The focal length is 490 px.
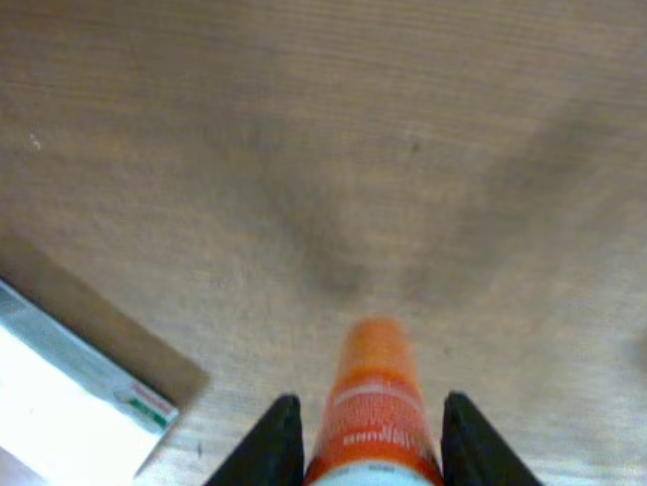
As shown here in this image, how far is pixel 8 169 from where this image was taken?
0.25 metres

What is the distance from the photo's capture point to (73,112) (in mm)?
245

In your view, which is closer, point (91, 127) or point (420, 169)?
point (420, 169)

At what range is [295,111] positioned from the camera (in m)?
0.23

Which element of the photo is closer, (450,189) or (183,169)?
(450,189)

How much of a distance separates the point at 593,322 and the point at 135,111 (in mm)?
235

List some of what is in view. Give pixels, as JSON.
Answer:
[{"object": "small orange bottle", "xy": [377, 368]}]

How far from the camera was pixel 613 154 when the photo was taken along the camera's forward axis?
201 millimetres

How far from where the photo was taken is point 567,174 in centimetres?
20.5

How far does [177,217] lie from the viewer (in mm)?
240

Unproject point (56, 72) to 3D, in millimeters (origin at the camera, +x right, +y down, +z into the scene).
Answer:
(-125, -81, 244)

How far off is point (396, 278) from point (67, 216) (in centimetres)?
16.3

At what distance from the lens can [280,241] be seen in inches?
9.15

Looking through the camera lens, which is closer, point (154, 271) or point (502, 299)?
point (502, 299)

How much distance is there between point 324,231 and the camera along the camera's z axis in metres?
0.23

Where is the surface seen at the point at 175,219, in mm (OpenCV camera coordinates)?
(-69, -11, 241)

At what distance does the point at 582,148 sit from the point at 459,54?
6.8cm

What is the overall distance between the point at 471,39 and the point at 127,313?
0.21 m
